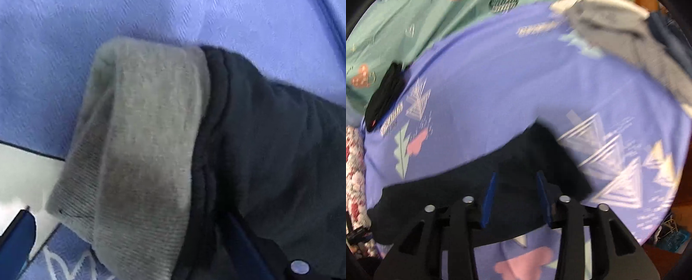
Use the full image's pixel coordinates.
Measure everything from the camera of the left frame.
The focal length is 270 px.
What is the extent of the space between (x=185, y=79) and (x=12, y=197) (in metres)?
0.098

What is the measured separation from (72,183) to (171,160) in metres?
0.042

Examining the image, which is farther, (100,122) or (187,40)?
(187,40)

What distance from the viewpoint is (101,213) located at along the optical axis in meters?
0.098

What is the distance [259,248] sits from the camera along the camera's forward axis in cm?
8.6

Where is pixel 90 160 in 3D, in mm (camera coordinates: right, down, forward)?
(-33, 8, 105)

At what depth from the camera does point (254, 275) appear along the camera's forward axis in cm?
8.2

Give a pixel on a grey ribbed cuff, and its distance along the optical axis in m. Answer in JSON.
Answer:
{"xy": [136, 160], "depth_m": 0.099}

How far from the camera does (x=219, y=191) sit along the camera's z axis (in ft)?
0.377

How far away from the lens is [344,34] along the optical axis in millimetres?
189

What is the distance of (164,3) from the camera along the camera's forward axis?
14.0cm

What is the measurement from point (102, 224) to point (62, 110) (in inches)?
2.31

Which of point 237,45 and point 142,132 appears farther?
point 237,45

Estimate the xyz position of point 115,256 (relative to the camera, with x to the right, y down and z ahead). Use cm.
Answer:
(-2.1, 4.6, 9.7)

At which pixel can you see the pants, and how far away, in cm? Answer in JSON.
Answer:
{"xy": [301, 177], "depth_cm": 13.5}

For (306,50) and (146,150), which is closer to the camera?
(146,150)

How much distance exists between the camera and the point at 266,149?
12.2 cm

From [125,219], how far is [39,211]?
0.051 meters

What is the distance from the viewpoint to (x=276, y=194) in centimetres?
12.9
